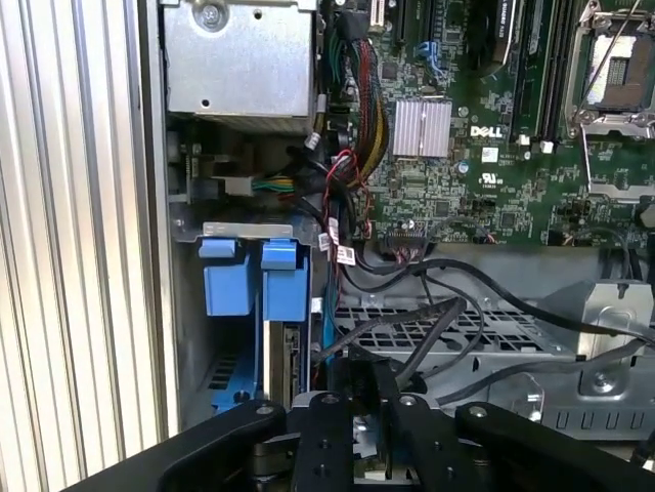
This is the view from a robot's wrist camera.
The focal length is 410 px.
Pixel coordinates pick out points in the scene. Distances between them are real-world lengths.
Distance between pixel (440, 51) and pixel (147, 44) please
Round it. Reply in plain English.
Measured in 3D, the distance from pixel (440, 51) to pixel (147, 44) is 22 cm.
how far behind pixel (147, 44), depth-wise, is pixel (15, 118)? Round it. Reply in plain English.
Taking pixel (147, 44) as the reference, pixel (15, 118) is farther away by 16 cm.
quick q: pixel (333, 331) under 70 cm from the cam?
yes
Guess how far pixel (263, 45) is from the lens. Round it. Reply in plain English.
The distance between the lens and pixel (263, 45) is 17 cm.
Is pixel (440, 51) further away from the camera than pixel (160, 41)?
yes
